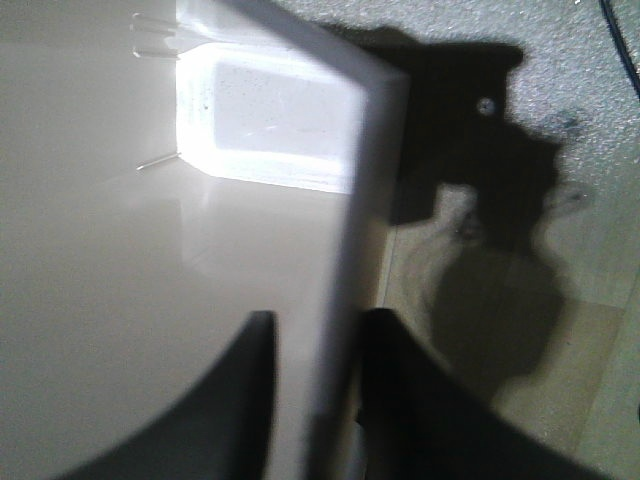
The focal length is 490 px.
Prompt: closest to cam between point <491, 76> and point <468, 345>?
Response: Point <491, 76>

Prompt: Which one is closer to the lens, point <129, 76> or point <507, 109>, in this image?
Response: Point <129, 76>

Prompt: So how much further back is point <476, 132> than point <403, 437>, then?
Response: 49.2 centimeters

Prompt: I'd like the distance from the camera to point <585, 221>.
Response: 57.9 centimeters

